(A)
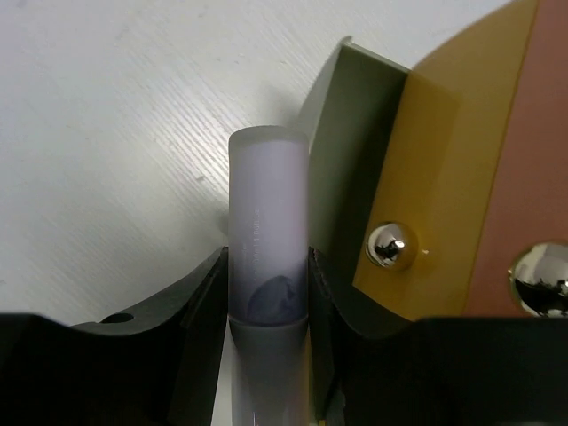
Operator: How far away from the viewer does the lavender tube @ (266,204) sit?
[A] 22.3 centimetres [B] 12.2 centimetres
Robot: [B]
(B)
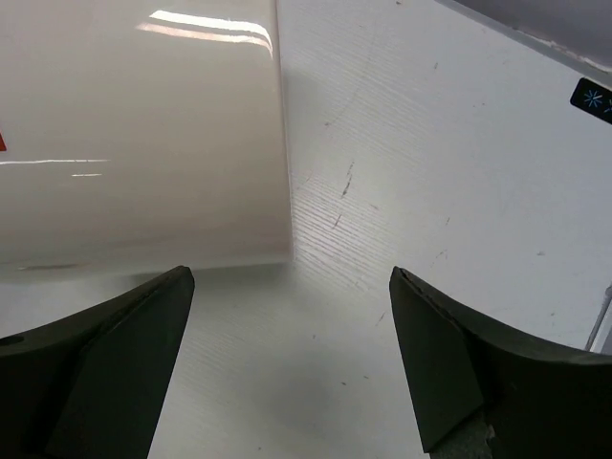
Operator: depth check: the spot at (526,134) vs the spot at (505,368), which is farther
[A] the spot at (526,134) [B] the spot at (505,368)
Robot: [A]
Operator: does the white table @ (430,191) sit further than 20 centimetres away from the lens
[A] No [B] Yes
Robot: [B]
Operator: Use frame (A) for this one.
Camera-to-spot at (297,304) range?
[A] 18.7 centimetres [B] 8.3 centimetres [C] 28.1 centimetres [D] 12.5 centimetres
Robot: [D]
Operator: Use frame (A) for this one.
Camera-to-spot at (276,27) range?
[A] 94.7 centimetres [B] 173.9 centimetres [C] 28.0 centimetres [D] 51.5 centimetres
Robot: [C]
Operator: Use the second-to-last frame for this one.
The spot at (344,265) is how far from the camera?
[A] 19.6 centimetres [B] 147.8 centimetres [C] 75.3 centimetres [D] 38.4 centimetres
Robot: [A]
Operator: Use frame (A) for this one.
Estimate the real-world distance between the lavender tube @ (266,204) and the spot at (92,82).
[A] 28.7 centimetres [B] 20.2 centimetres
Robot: [B]
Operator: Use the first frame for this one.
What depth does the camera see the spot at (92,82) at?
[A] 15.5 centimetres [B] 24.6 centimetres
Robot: [B]
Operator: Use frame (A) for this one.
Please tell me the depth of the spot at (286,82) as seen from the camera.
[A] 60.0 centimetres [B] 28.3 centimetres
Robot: [B]
